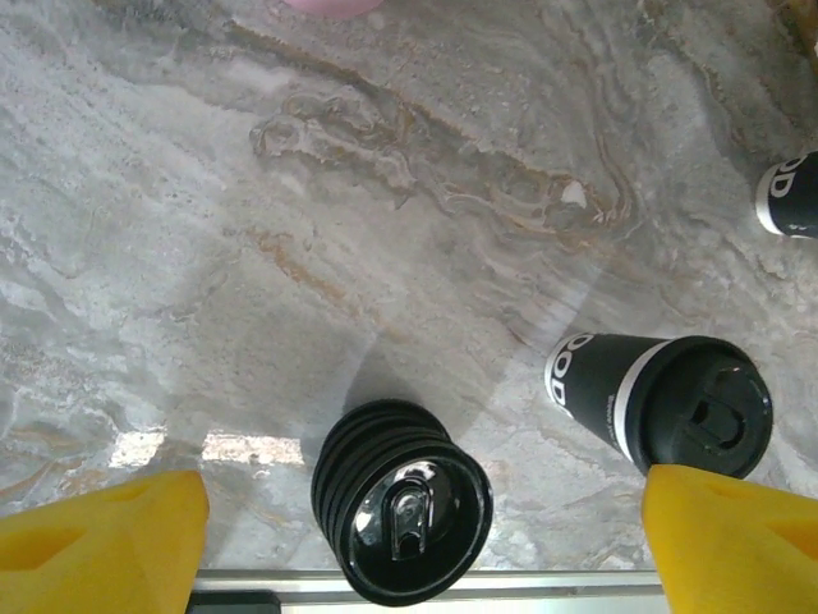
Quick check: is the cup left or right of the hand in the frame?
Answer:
right
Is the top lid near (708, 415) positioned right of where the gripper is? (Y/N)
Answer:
Y
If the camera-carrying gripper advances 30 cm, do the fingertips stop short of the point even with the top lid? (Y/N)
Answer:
N
